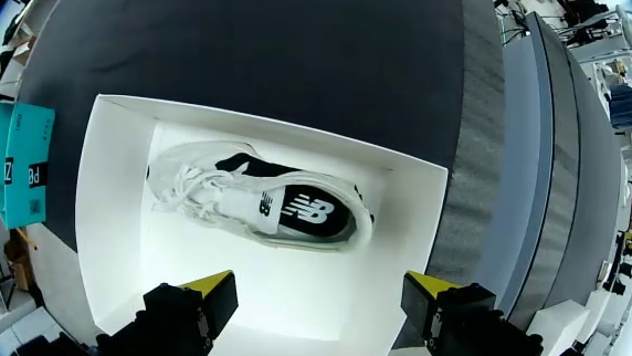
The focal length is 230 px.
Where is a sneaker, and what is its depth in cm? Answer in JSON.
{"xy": [272, 203], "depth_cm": 22.4}
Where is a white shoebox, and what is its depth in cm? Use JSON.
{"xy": [314, 327], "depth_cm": 33.1}
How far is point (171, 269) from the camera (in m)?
0.31
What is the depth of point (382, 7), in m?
0.31
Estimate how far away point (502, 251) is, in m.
0.43
